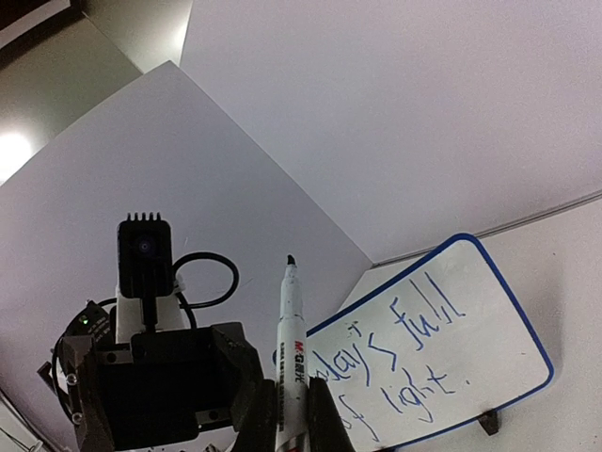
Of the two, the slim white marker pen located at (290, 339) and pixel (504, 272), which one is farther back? Pixel (504, 272) is further away.
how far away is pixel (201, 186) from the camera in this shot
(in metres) 0.908 metres.
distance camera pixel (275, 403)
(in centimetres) Roughly 7.7 centimetres from the viewpoint.
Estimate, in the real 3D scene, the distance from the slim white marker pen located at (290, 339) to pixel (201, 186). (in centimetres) That's roughly 86.3 centimetres.
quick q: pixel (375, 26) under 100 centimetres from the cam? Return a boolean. True
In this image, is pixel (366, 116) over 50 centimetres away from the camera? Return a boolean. True
